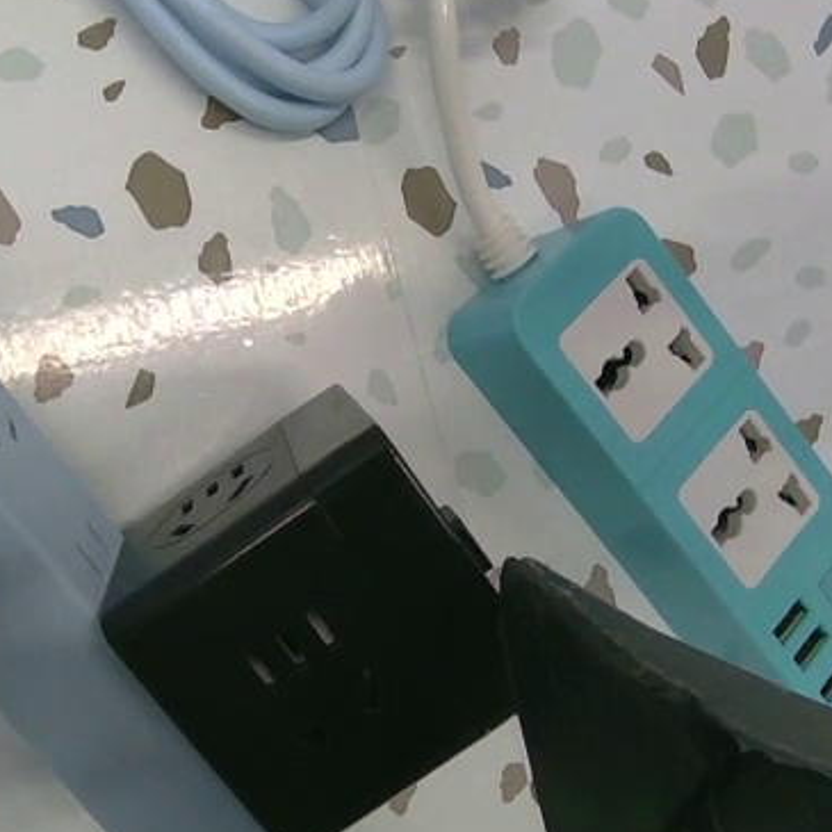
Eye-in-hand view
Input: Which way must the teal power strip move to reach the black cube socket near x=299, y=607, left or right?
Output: left
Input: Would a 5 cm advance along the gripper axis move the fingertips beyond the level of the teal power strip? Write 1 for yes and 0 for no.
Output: 0
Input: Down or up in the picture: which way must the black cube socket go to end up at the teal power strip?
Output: up
